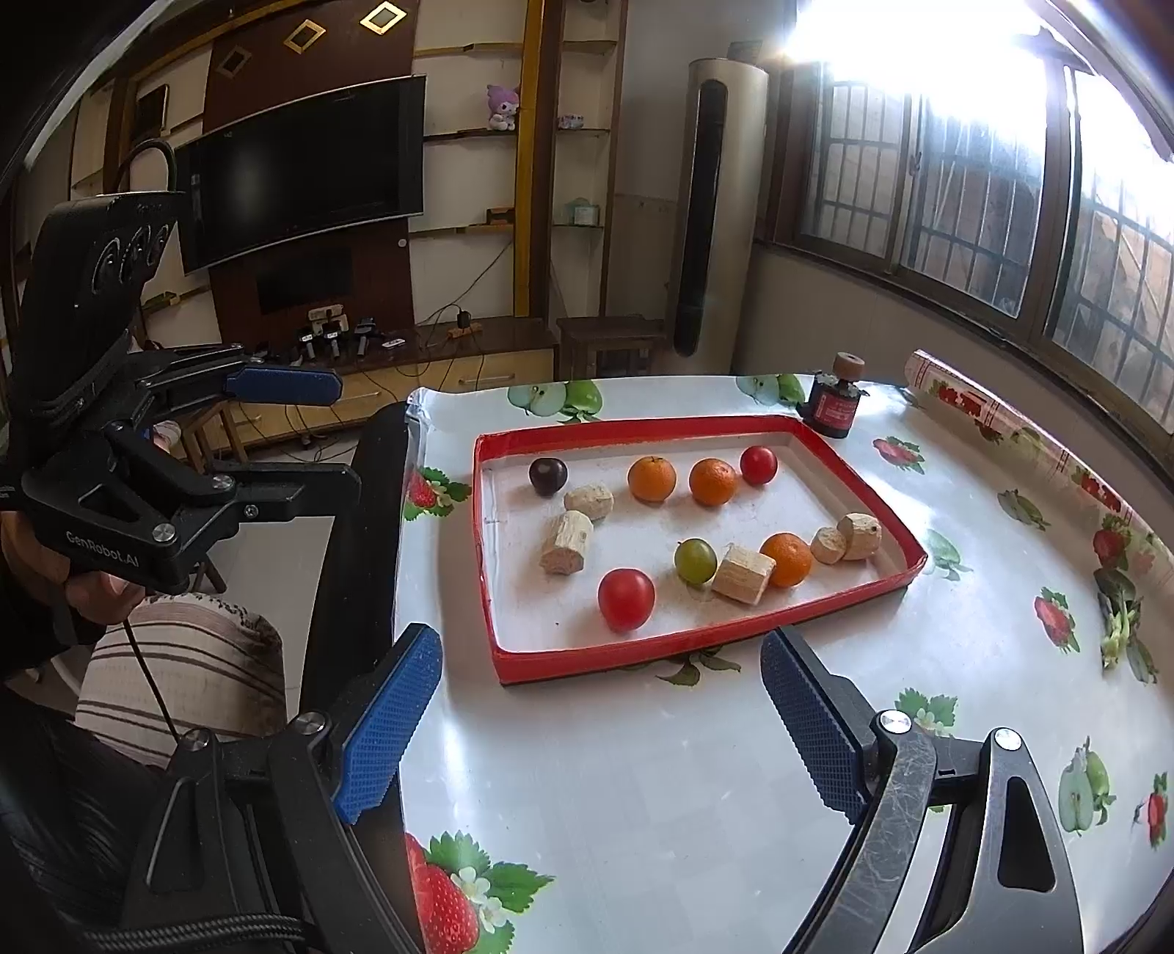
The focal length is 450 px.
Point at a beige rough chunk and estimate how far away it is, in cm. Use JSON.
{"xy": [564, 551], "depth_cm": 25.7}
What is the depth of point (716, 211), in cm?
157.9
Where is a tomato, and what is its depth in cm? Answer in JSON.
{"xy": [625, 591], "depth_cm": 23.3}
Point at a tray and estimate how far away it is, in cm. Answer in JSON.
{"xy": [548, 630], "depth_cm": 24.0}
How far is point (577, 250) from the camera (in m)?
1.855
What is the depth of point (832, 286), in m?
1.509
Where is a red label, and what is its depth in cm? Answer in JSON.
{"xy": [833, 409], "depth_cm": 43.0}
